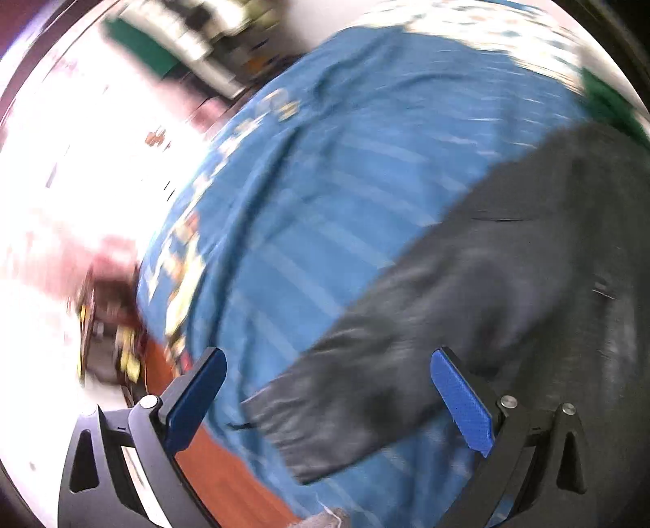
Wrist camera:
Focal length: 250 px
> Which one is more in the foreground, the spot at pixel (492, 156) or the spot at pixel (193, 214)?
Between the spot at pixel (492, 156) and the spot at pixel (193, 214), the one that comes first in depth is the spot at pixel (492, 156).
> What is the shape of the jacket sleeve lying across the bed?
Long and tapered, like a tube
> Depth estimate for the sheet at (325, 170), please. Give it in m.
Seen from the camera, the sheet at (325, 170) lies at a depth of 0.305 meters.
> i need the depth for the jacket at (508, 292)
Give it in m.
From where the picture was taken, the jacket at (508, 292) is about 0.166 meters away.
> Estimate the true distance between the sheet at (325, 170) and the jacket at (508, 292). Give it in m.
The distance from the sheet at (325, 170) to the jacket at (508, 292) is 0.254 meters.
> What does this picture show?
A gripper with blue pads reaches over a bed with a blue sheet, on which a dark leather-like jacket is lying.
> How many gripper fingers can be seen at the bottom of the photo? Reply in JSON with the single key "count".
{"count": 2}
